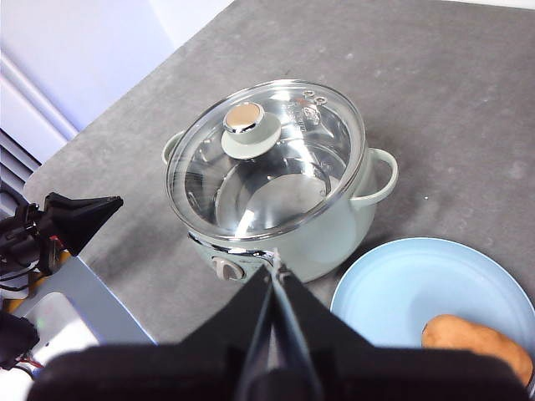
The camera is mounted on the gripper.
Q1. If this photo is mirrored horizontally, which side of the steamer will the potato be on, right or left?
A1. left

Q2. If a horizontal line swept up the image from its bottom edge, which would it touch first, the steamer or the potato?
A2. the potato

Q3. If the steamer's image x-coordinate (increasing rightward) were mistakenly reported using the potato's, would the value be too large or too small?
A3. too large

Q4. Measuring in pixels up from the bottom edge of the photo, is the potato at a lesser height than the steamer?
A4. yes

